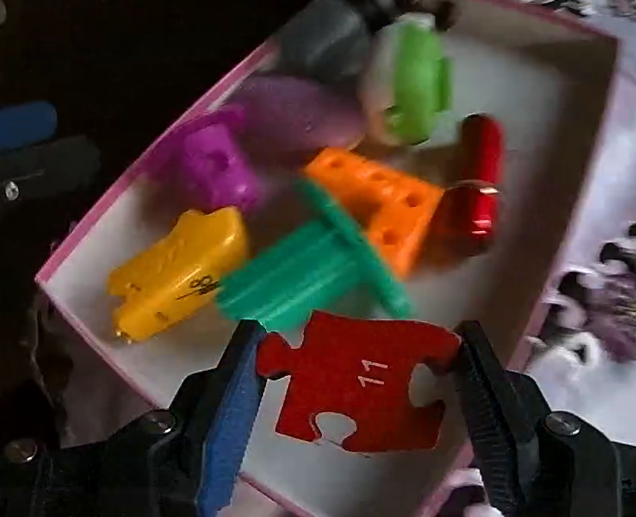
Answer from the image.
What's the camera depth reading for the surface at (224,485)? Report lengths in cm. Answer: 8.1
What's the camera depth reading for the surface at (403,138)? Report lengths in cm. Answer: 21.6
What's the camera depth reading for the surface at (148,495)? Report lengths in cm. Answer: 6.3
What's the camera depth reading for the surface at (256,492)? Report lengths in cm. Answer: 16.8
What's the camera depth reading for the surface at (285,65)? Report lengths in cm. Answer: 24.4
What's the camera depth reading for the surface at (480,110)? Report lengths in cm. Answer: 24.0
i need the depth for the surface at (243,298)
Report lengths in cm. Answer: 16.9
